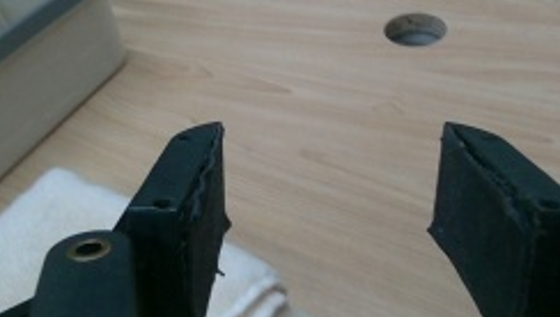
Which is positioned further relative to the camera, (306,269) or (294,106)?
(294,106)

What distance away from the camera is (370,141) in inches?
12.54

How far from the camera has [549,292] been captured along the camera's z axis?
0.072 meters

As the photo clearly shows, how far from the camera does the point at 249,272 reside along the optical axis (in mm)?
208

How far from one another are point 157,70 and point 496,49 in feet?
0.883

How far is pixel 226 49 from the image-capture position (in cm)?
41.9

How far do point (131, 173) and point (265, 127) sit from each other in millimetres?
94

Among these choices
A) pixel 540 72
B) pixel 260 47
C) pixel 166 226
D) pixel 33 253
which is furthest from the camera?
pixel 260 47

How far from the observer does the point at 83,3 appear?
1.188 feet

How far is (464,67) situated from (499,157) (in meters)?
0.293

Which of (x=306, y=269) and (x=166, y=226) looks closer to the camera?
(x=166, y=226)

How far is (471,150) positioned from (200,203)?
0.049 meters

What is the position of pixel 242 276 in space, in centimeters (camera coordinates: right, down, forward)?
(-1.5, 4.8, 20.7)

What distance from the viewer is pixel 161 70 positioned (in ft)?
1.359

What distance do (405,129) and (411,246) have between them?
0.088 meters

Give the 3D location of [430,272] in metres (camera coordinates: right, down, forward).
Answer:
(0.075, 0.056, 0.250)

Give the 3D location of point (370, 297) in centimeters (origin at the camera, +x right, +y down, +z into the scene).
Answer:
(4.4, 6.7, 24.6)

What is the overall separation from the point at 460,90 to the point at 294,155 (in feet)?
0.405

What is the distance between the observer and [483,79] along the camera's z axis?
342 mm

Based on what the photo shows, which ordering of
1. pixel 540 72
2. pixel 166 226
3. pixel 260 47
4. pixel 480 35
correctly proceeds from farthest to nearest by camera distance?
1. pixel 260 47
2. pixel 480 35
3. pixel 540 72
4. pixel 166 226

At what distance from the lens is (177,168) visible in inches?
3.29

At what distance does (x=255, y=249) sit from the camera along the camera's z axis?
277 mm
